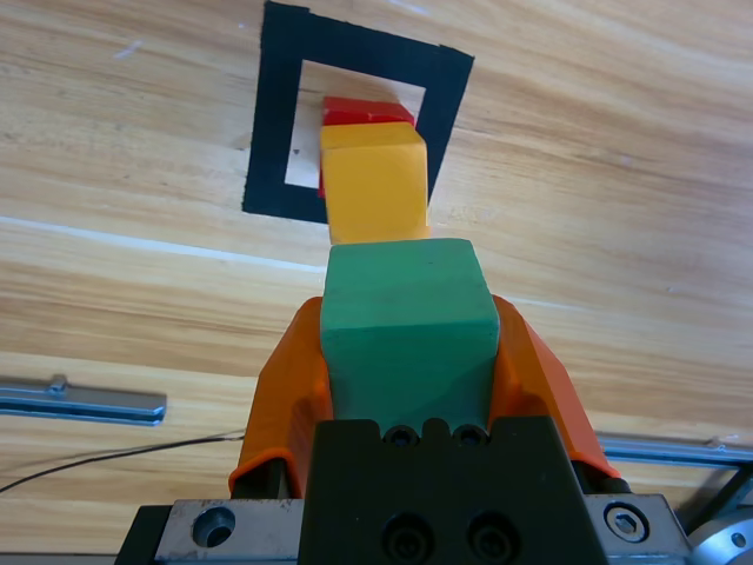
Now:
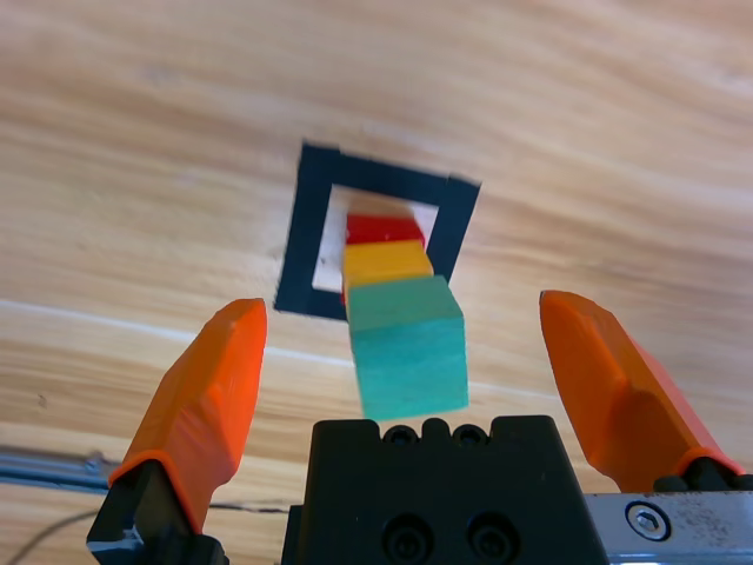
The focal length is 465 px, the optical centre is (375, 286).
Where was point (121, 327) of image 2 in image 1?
[70, 235]
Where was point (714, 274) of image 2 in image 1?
[723, 165]
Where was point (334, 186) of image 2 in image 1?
[305, 61]
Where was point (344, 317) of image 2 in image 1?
[323, 219]
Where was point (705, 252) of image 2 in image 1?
[716, 139]
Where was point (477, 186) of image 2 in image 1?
[469, 61]
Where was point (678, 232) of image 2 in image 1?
[689, 116]
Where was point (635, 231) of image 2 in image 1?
[643, 115]
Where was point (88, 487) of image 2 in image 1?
[57, 413]
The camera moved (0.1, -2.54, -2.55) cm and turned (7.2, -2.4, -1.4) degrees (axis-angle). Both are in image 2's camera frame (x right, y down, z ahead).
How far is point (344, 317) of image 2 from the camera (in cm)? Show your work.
In image 1: (323, 219)
Lens distortion: small
Without the rotation = (323, 219) rotated by (-7.2, 2.4, 1.4) degrees = (344, 277)
Parallax in y = 277 − 317 = -40 px
Pixels from centre = 277 − 286 = -9 px
Depth = (focal length × move down − pixels from centre × move ahead) / parallax = (465 × (-2.54) − (-9) × (-2.55)) / (-40) = (-1181.1 − 22.95) / (-40) = -1204.05 / (-40) = 30.1 cm
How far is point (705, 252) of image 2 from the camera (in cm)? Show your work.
In image 1: (716, 139)
Lens distortion: small
Without the rotation = (716, 139) rotated by (-7.2, 2.4, 1.4) degrees = (739, 206)
Parallax in y = 206 − 252 = -46 px
Pixels from centre = 206 − 286 = -80 px
Depth = (focal length × move down − pixels from centre × move ahead) / parallax = (465 × (-2.54) − (-80) × (-2.55)) / (-46) = (-1181.1 − 204) / (-46) = -1385.1 / (-46) = 30.1 cm
